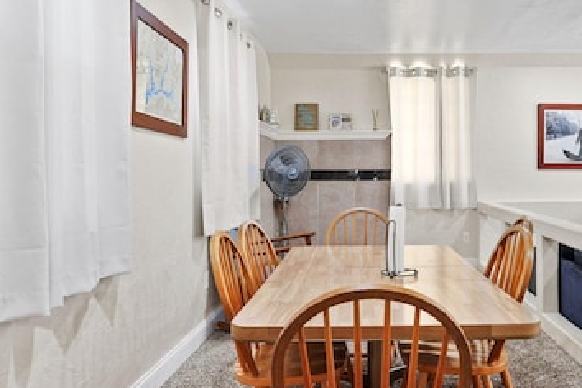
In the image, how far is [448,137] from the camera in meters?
4.74

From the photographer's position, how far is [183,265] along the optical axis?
2.95 metres

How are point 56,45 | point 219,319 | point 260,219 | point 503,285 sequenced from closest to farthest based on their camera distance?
point 56,45
point 503,285
point 219,319
point 260,219

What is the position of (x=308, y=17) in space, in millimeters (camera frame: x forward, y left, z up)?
(3880, -156, 1376)

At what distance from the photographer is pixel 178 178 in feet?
9.37

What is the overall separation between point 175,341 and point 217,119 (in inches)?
52.8

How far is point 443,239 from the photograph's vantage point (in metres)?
4.86

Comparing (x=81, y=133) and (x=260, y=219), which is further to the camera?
(x=260, y=219)

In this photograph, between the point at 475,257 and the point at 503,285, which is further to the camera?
the point at 475,257

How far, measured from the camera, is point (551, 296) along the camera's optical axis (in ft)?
10.2

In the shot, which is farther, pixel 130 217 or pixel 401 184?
pixel 401 184

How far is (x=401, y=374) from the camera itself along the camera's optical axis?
2.20 metres

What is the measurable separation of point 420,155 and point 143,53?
3113 mm

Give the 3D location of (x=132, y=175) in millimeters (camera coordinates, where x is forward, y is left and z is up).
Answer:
(2325, 676, 83)

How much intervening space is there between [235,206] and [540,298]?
7.17 ft

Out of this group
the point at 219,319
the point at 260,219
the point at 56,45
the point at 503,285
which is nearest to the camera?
the point at 56,45

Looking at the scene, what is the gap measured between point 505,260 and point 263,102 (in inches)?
130

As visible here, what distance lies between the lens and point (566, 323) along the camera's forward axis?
287 cm

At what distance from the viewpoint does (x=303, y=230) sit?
198 inches

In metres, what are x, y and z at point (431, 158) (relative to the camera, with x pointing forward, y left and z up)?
(4.79, -1.42, 0.36)

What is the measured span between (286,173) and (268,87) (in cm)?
126

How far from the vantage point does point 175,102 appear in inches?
108

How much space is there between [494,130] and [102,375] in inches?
165
